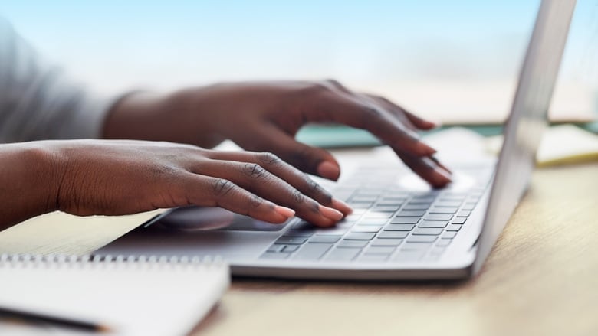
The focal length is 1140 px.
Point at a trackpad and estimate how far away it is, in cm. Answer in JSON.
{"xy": [212, 220], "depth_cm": 68.7}
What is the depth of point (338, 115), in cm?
86.0
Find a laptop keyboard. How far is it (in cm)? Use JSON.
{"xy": [384, 220], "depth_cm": 67.7}
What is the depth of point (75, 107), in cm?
97.1
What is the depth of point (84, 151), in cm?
69.3
